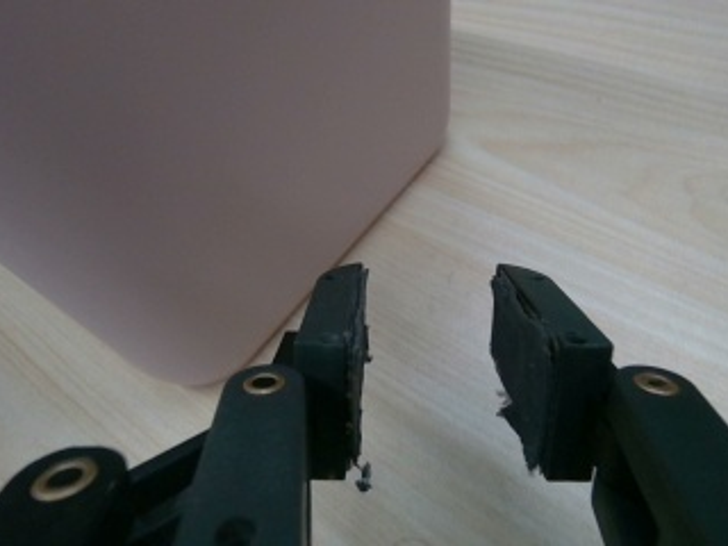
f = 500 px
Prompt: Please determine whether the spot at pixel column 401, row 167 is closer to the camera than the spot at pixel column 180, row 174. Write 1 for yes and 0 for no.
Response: 0

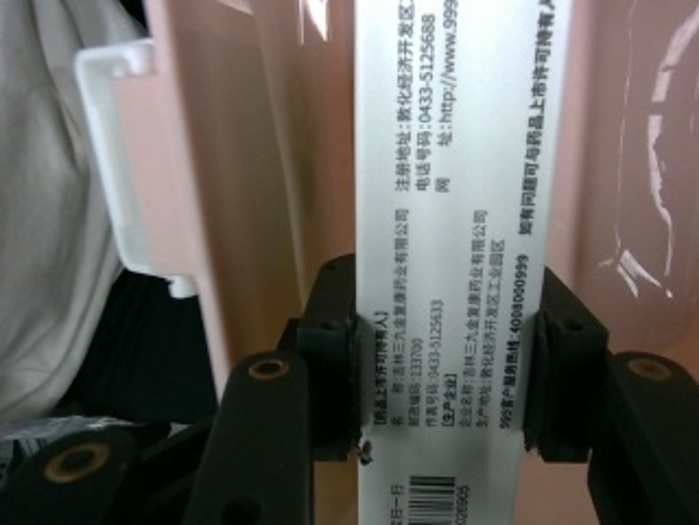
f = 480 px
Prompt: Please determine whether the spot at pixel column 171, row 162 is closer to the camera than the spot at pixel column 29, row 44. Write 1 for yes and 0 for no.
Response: 1

